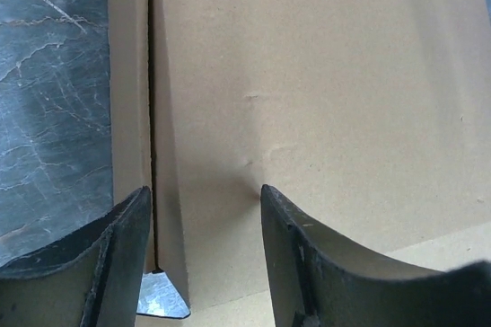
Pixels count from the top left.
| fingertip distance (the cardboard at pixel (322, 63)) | 8.8 centimeters. |
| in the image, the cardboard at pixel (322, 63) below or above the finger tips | Above. |
